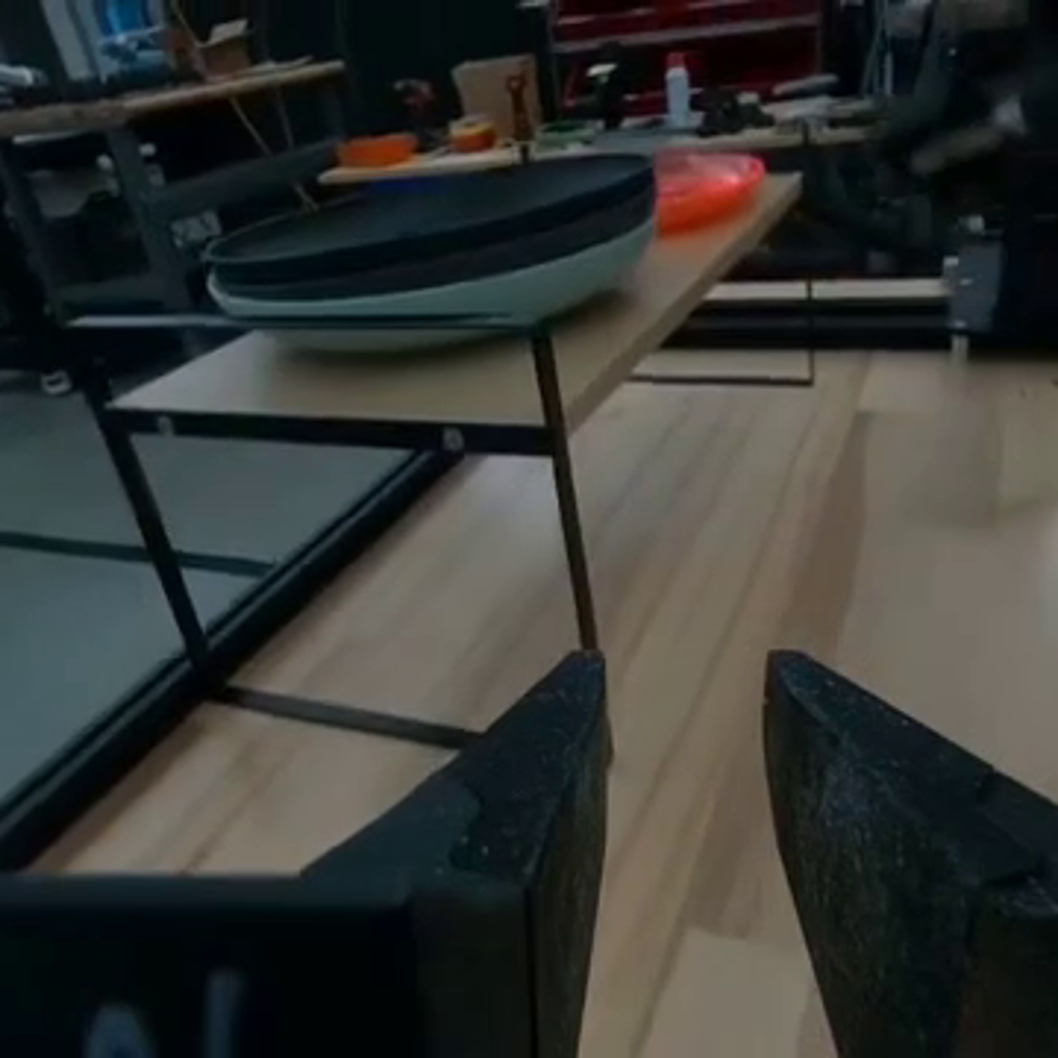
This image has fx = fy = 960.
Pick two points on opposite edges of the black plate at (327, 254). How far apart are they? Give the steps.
Physical size ≈ 19.2 cm
Edge pixels: (206, 259), (652, 182)
Size in pixels = √((652 - 206)² + (259 - 182)²) = 453 px
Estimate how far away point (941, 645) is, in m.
0.418
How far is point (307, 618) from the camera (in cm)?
50.3
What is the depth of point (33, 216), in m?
3.604
